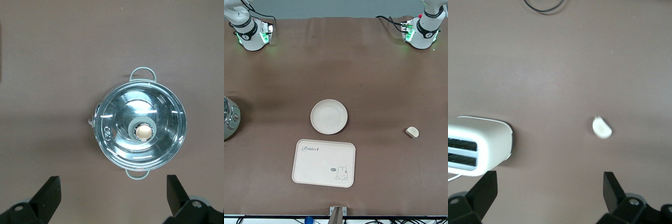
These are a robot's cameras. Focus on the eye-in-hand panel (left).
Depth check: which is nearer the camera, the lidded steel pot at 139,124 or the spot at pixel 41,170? The lidded steel pot at 139,124
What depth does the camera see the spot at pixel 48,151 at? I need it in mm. 622 mm
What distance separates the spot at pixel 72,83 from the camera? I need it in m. 0.591 m
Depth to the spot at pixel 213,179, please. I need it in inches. 24.3 in
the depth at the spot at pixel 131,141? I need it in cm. 54.4 cm
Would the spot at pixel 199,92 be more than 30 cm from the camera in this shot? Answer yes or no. Yes
